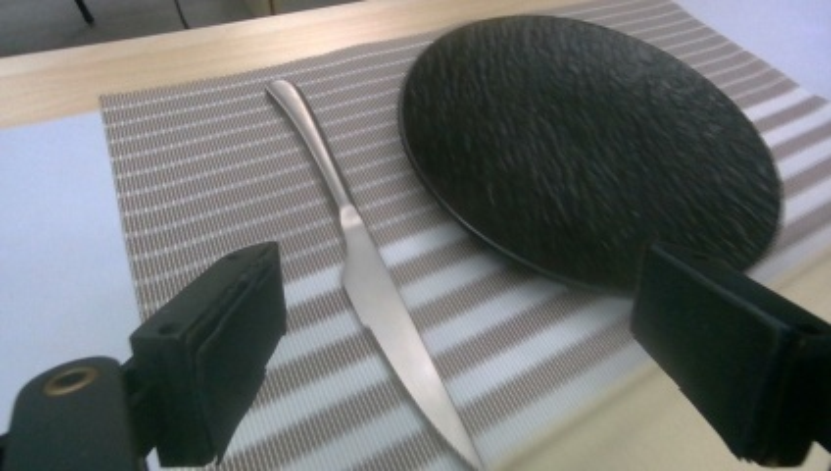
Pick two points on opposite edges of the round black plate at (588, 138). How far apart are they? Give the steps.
Physical size ≈ 20.2 cm
Edge pixels: (413, 67), (768, 245)
Size in pixels = sqrt((768 - 413)^2 + (245 - 67)^2) = 397 px
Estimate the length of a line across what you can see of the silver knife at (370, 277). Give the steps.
Physical size ≈ 2.0 cm
Edge pixels: (346, 289), (386, 270)
Size in pixels = sqrt((386 - 346)^2 + (289 - 270)^2) = 44 px
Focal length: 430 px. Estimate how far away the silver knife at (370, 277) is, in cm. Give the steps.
Distance = focal length * physical size / size in pixels = 430 * 2.0 / 44 = 19.5 cm
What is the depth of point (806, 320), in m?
0.063
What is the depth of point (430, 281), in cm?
19.5
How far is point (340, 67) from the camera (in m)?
0.272
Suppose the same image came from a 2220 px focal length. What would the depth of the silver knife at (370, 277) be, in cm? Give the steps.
Distance = focal length * physical size / size in pixels = 2220 * 2.0 / 44 = 100.9 cm
